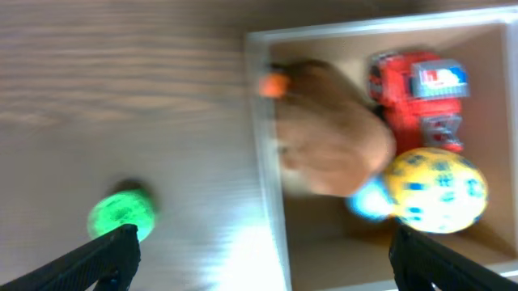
Wiping the photo from its left edge toward its right edge, which gets reached sooner, the yellow ball or the green disc?
1. the green disc 2. the yellow ball
1

Suppose the green disc is pushed on its right side, camera view. Does it slide toward the yellow ball?
1. yes 2. no
2

